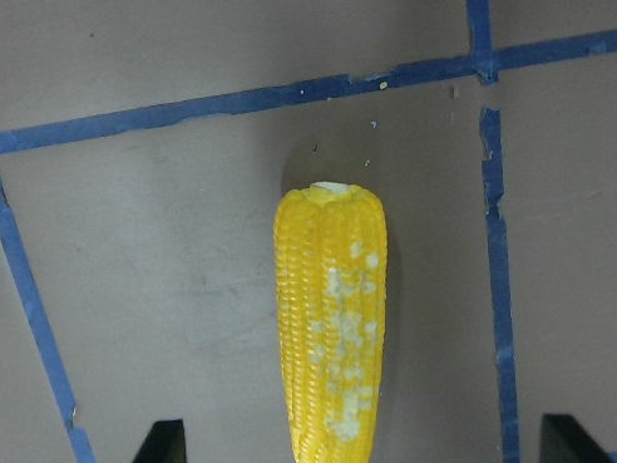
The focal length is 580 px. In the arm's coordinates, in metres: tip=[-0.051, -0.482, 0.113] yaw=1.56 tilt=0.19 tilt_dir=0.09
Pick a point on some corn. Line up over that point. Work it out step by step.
Corn: at (331, 335)
Where the gripper would land: (340, 312)
Offset right in the picture: about -0.004 m
Offset up in the picture: about -0.010 m
Picture right, in the arm's axes = (cos(yaw), sin(yaw)) = (cos(1.56), sin(1.56)) = (0.011, 1.000)
Picture up, in the arm's axes = (-sin(yaw), cos(yaw)) = (-1.000, 0.011)
Move = offset right * picture right + offset up * picture up = -0.004 * (0.011, 1.000) + (-0.010) * (-1.000, 0.011) = (0.010, -0.004) m
Target = tip + move = (-0.051, -0.482) + (0.010, -0.004) = (-0.041, -0.486) m
Distance to move = sqrt(0.010^2 + (-0.004)^2) = 0.011 m
Lined up before moving (within 0.02 m)? 0.011 < 0.02, so yes
